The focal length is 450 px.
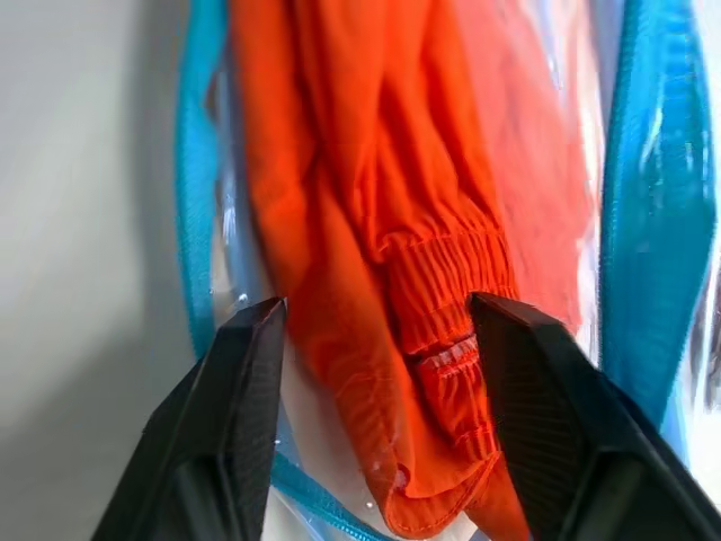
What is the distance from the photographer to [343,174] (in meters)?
0.106

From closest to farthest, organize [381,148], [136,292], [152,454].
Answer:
1. [152,454]
2. [136,292]
3. [381,148]

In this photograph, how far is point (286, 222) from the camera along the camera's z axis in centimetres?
10.3

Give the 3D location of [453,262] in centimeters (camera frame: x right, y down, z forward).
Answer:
(2.8, -0.3, 12.1)

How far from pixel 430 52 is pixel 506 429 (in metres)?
0.104

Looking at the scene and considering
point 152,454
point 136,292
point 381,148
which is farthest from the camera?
point 381,148

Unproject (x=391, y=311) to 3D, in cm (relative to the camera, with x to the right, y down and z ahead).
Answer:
(1.0, 1.0, 11.6)

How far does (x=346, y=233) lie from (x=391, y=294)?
2.1 centimetres

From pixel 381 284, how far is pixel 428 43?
7.2cm

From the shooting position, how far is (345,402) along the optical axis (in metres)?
0.111

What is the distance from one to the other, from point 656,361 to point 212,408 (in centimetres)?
10.6

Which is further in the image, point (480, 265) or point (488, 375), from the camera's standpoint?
point (480, 265)

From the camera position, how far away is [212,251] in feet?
0.324

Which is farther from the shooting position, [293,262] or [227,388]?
[293,262]

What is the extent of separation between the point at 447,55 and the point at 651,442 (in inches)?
4.56

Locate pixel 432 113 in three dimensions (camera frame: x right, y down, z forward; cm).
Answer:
(2.3, -4.7, 12.9)

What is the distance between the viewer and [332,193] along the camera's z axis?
10.8 centimetres

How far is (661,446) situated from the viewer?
6.1 cm

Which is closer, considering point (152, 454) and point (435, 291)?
point (152, 454)

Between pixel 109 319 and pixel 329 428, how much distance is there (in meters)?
0.066

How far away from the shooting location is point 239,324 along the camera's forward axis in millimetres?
79

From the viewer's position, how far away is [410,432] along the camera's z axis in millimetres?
115

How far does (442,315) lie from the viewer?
0.119m
